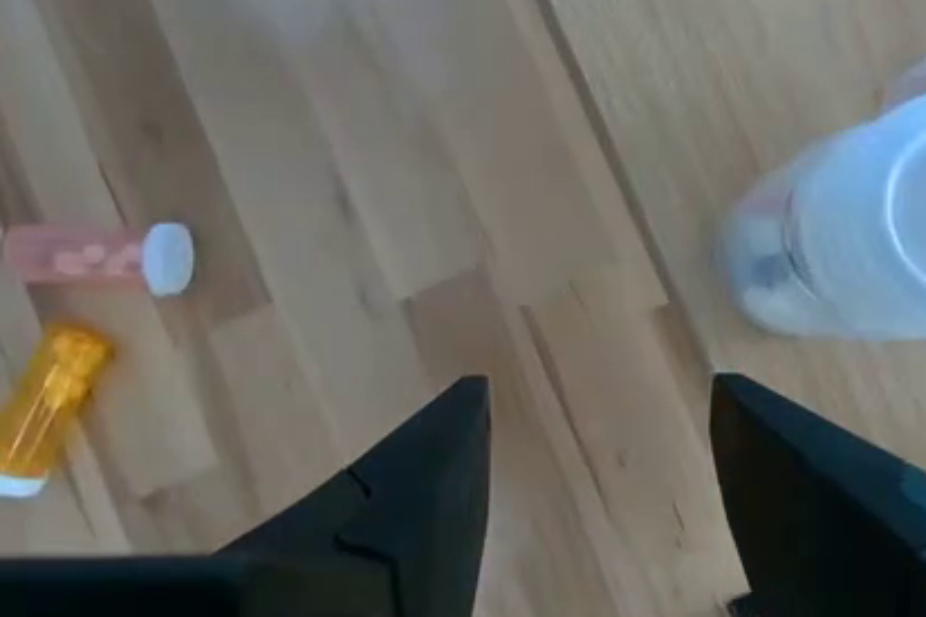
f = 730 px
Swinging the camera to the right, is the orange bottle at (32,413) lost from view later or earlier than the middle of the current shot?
Earlier.
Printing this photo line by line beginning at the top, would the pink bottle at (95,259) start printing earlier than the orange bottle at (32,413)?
Yes.
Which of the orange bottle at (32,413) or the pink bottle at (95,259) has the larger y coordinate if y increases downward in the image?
The orange bottle.
